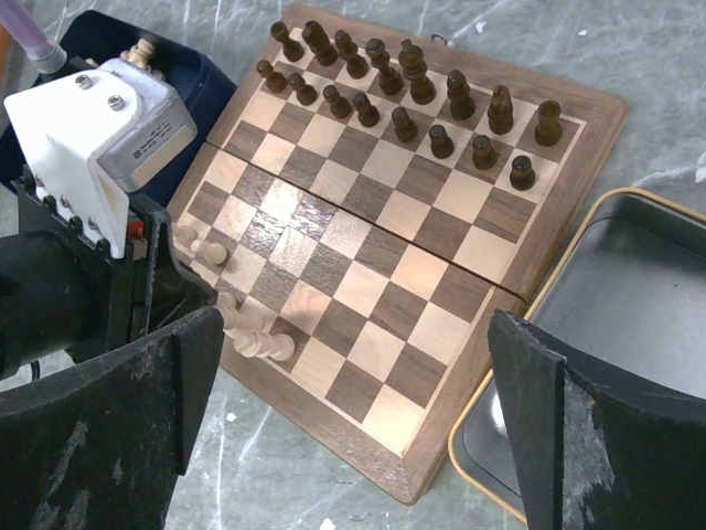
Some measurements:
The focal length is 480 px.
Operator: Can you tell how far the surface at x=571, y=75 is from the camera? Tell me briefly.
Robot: Seen from the camera, the surface at x=571, y=75 lies at a depth of 33.6 centimeters.
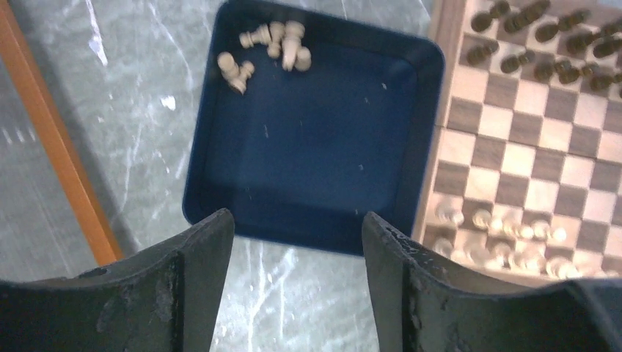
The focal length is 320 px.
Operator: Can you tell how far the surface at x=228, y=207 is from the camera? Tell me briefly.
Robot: Seen from the camera, the surface at x=228, y=207 lies at a depth of 29.8 centimeters.
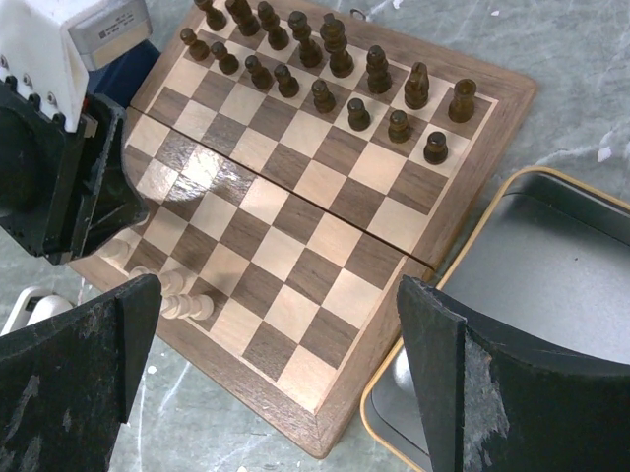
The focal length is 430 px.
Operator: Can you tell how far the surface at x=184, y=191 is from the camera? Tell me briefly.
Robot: Seen from the camera, the surface at x=184, y=191 lies at a depth of 33.3 centimeters.
